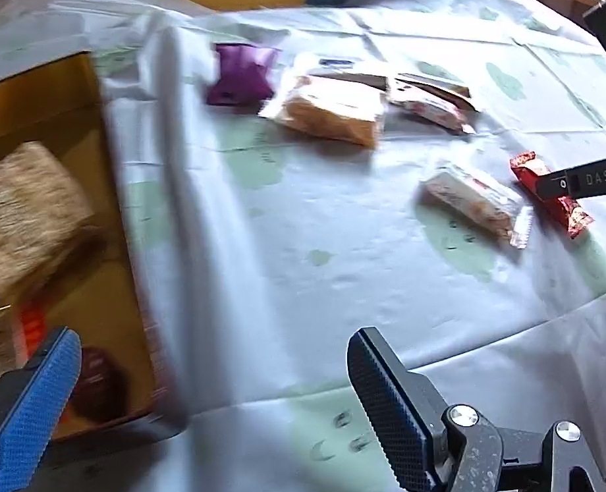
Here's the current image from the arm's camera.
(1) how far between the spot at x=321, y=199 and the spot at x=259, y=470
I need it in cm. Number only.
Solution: 15.9
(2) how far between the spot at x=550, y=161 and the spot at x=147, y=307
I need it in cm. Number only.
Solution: 34.5
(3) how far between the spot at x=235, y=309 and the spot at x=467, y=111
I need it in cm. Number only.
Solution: 27.5
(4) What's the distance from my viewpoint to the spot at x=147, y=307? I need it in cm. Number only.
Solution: 14.0
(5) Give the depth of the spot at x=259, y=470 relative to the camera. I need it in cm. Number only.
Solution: 15.6
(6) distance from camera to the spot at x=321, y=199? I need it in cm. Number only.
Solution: 25.0
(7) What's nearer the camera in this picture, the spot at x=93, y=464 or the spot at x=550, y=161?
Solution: spot at x=93, y=464
